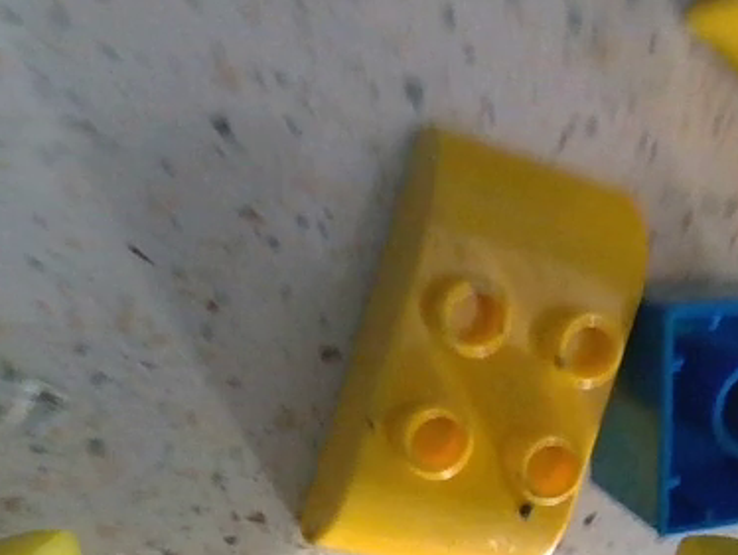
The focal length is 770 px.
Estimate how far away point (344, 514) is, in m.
0.099
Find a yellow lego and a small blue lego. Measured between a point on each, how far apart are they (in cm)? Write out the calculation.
Yellow lego: pixel (508, 291), depth ≈ 9.7 cm
Small blue lego: pixel (731, 419), depth ≈ 10.7 cm
Gap in the image plane ≈ 3.8 cm
Depth gap = 10.7 - 9.7 = 1.0 cm
Straight-line distance = √(gap in the image plane² + depth gap²) = √(3.8² + 1.0²) = 3.9 cm
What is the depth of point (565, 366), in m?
0.097
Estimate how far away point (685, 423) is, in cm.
10.5
